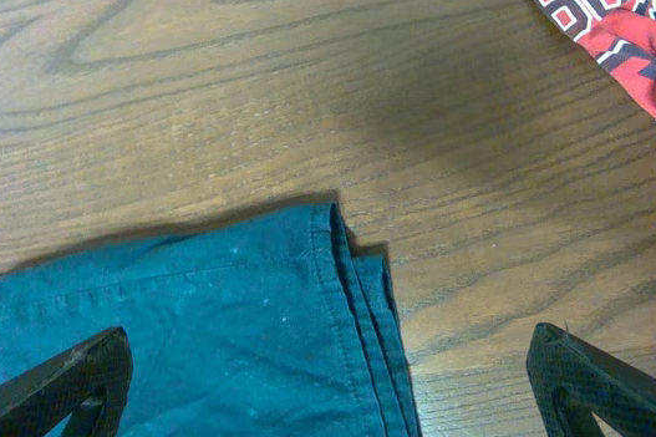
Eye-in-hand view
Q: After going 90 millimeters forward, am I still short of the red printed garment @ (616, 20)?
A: Yep.
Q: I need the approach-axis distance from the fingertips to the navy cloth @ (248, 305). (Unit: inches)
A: 4.8 inches.
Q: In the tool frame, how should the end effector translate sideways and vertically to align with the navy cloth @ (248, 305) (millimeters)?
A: Left: 47 millimeters, down: 80 millimeters.
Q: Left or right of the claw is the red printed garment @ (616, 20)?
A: Right.
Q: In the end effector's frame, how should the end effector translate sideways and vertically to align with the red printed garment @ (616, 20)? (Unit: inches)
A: Right: 5.6 inches, up: 2.9 inches.
